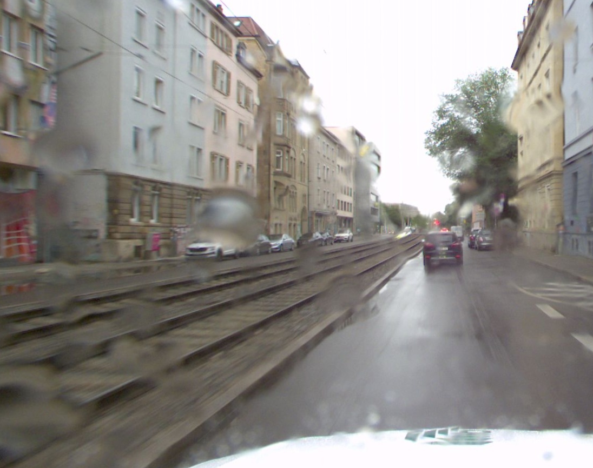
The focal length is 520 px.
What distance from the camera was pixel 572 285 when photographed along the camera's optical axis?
1205 centimetres

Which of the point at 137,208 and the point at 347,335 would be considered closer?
the point at 347,335

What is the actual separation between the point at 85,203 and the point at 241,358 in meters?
25.6

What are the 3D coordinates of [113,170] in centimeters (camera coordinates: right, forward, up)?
(-863, 3006, 319)

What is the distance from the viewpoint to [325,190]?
74.1m

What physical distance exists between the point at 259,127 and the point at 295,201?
11.0 metres

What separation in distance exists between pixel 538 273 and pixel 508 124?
124ft

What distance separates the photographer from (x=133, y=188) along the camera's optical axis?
104 feet

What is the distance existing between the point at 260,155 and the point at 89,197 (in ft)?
76.9

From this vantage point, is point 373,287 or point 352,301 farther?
point 373,287

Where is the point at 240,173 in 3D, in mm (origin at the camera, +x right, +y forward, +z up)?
(-3937, 45728, 4888)

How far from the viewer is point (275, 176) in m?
53.1

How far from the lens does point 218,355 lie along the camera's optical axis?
22.5 feet

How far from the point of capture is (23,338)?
8645 mm

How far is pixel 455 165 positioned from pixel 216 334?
52.8 metres

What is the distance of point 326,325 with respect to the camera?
27.8ft

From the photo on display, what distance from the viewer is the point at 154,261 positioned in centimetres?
3103

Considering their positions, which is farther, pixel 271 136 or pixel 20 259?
pixel 271 136

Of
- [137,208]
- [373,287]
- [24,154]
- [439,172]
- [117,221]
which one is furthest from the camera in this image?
[439,172]

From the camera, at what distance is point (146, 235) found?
1263 inches

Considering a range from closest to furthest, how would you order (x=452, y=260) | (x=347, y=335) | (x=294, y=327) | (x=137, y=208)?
1. (x=347, y=335)
2. (x=294, y=327)
3. (x=452, y=260)
4. (x=137, y=208)

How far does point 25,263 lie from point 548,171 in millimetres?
26463

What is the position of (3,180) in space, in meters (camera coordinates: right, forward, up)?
(-11.75, 26.59, 2.24)
